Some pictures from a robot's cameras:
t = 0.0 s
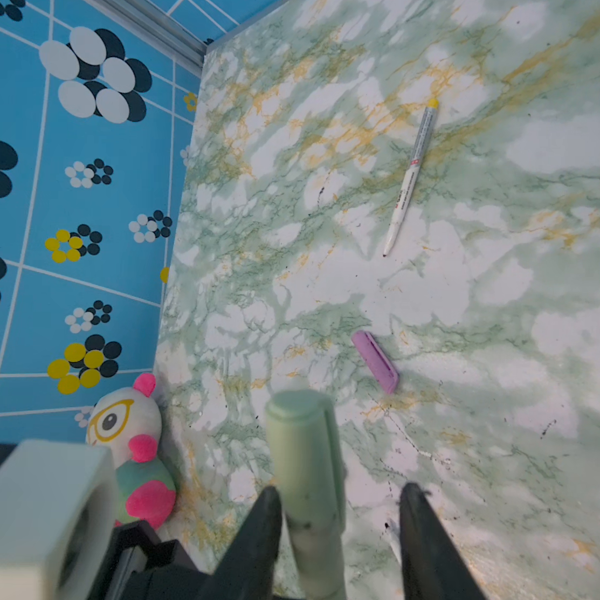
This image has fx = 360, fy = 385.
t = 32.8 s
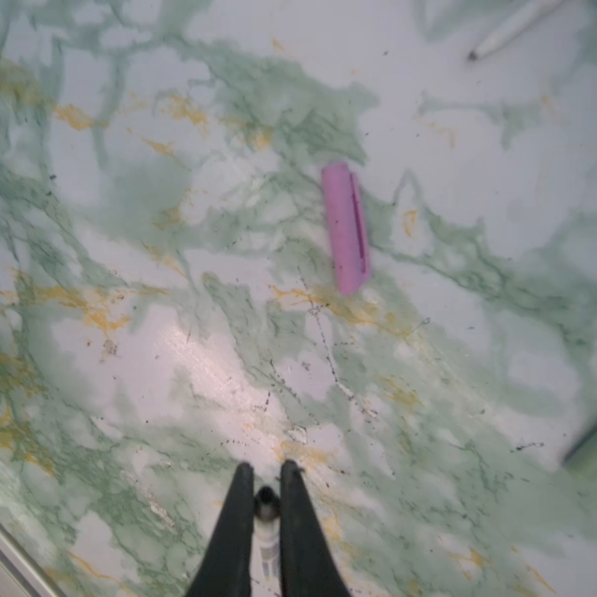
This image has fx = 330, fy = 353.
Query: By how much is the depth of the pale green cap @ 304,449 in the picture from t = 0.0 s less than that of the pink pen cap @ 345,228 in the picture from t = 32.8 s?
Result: 8.5 centimetres
